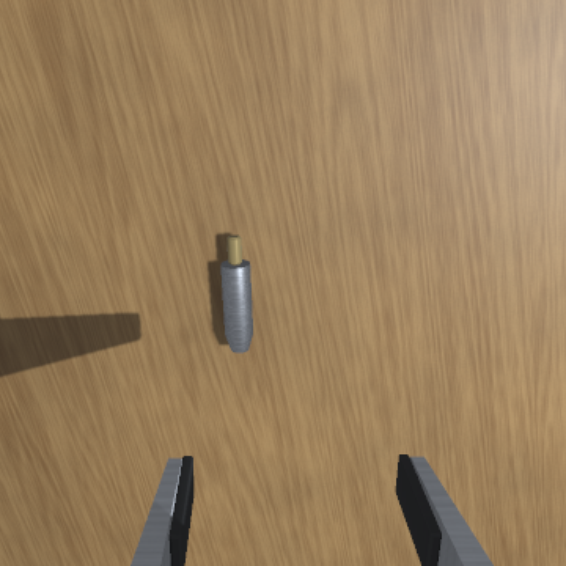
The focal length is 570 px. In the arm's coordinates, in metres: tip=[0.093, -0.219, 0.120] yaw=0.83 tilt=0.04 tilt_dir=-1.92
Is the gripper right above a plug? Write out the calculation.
Plug: at (236, 297)
Where the gripper would land: (283, 292)
Gap right in the image ≈ -0.018 m
Gap up in the image ≈ 0.002 m
Image right, in the arm's axes = (cos(yaw), sin(yaw)) = (cos(0.83), sin(0.83)) = (0.675, 0.738)
Image up, in the arm's axes = (-sin(yaw), cos(yaw)) = (-0.738, 0.675)
Move = gap right * image right + gap up * image up = -0.018 * (0.675, 0.738) + 0.002 * (-0.738, 0.675) = (-0.014, -0.012) m
New position = tip + move = (0.093, -0.219) + (-0.014, -0.012) = (0.079, -0.231) m
Length of the move = sqrt((-0.014)^2 + (-0.012)^2) = 0.018 m
Lined up (within 0.02 m)? 0.018 < 0.02, so yes
